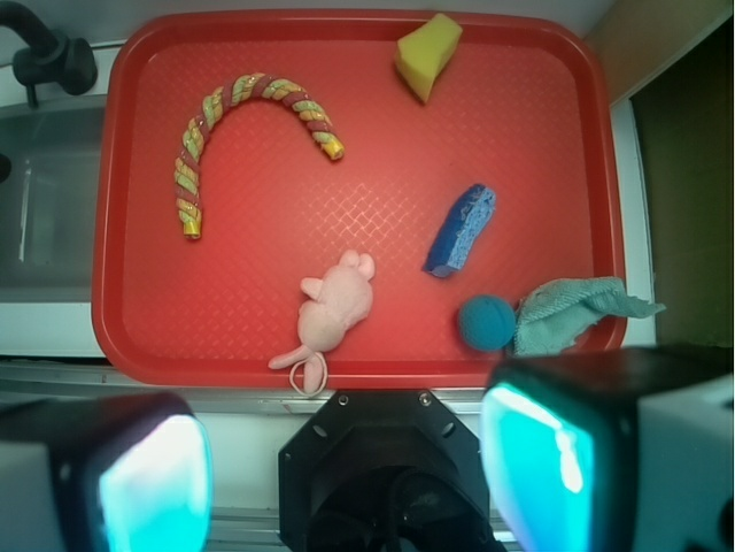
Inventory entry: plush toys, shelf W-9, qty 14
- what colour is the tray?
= red
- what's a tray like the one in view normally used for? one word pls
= Carrying
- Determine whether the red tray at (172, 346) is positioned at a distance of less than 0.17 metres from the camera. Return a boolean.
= false
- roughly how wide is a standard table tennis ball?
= about 40 mm
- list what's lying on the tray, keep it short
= twisted rope, yellow wedge, blue block, plush mouse, teal ball, teal cloth
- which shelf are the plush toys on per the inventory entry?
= The plush toys are on shelf W-9.
